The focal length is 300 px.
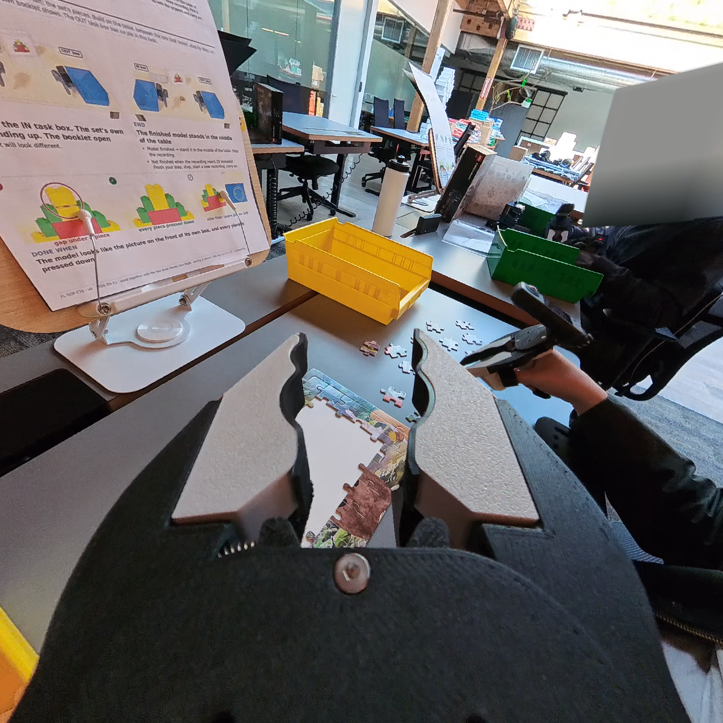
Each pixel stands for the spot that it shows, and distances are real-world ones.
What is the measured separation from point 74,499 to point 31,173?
0.990 ft

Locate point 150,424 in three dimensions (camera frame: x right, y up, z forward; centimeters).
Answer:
(-26.0, -7.8, 37.5)

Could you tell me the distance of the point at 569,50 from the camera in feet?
16.122

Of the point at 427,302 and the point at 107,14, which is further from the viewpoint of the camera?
the point at 427,302

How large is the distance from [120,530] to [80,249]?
0.356 m

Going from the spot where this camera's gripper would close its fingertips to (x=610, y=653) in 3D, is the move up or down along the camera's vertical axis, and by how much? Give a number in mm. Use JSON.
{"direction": "down", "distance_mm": 57}

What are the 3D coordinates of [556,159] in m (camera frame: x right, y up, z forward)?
(2.570, 2.660, 3.993)

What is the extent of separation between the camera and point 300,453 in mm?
75

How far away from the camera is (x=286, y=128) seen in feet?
6.960

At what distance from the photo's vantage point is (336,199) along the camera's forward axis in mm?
3363

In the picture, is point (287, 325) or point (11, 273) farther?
point (287, 325)

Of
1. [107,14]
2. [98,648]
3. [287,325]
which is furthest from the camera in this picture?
[287,325]

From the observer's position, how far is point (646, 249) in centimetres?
100.0

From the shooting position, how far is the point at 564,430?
0.507 meters

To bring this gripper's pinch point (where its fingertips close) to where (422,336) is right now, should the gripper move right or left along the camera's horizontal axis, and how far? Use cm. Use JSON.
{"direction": "right", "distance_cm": 2.6}

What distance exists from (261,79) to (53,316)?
5271 millimetres

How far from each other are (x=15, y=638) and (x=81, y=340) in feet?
1.211

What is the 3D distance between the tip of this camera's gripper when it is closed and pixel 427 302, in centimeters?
65.0

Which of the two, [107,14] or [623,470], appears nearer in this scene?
[107,14]

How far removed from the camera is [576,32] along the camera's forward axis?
4753 millimetres

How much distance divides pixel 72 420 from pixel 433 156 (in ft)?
4.437

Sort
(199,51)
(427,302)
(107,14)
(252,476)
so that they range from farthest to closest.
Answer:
(427,302) > (199,51) > (107,14) > (252,476)

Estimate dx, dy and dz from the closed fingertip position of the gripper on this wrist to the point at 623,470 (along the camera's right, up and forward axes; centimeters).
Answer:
(35.6, -16.2, 26.0)

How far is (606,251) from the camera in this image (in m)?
1.158

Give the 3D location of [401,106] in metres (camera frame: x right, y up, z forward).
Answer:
(0.660, 4.200, 4.994)

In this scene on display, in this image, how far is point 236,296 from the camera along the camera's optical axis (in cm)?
61.4

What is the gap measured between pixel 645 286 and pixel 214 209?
1251 mm
